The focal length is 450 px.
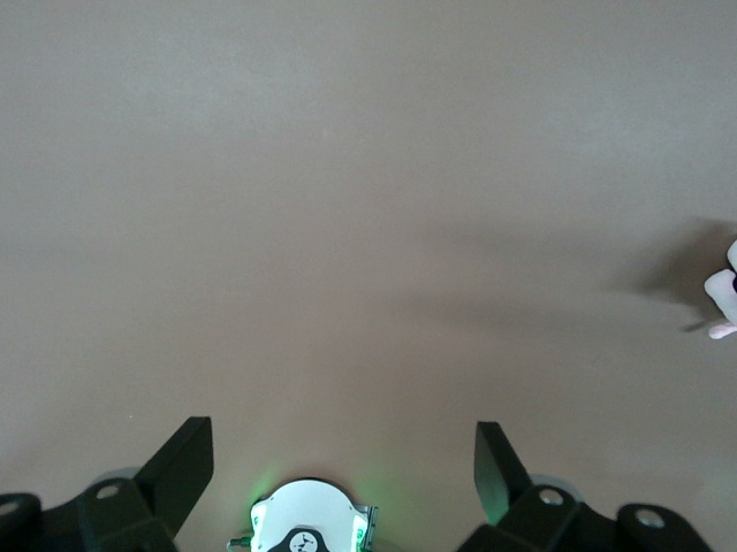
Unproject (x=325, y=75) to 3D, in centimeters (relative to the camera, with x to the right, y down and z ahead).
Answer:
(-5.5, -24.4, 52.7)

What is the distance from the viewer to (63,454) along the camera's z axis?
26.82 inches

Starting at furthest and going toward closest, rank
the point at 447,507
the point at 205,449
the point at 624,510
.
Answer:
1. the point at 447,507
2. the point at 205,449
3. the point at 624,510

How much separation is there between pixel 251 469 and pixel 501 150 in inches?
23.01

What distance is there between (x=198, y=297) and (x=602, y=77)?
22.83 inches

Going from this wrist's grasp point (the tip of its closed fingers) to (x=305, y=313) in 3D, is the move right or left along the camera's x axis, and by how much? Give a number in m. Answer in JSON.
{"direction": "left", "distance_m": 0.080}

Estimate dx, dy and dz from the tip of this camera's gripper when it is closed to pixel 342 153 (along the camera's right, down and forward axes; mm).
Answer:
(-26, -220, 387)

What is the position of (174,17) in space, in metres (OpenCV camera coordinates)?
(-0.229, -0.305, 0.512)

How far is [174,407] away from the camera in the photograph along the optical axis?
655 mm

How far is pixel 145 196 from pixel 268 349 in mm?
258

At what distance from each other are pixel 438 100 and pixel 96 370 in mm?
600

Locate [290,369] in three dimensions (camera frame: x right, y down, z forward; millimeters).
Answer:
(-115, 127, 635)

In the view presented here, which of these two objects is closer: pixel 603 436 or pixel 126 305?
pixel 126 305

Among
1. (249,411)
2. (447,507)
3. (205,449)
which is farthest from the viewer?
(447,507)

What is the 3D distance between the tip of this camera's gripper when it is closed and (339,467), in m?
0.563

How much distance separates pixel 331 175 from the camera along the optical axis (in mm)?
559

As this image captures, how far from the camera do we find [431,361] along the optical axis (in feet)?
2.062

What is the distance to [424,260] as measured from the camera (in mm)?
588

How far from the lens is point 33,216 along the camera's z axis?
57.9cm

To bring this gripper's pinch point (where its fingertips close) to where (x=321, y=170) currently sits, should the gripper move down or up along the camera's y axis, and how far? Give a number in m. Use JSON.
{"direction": "up", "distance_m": 0.200}

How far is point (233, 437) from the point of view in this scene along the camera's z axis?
667 millimetres

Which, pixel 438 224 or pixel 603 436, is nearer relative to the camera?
pixel 438 224

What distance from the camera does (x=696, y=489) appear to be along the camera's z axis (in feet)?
2.240

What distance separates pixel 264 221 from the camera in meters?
0.577

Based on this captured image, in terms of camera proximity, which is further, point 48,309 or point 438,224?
point 48,309

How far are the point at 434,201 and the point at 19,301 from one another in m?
0.585

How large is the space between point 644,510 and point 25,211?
716mm
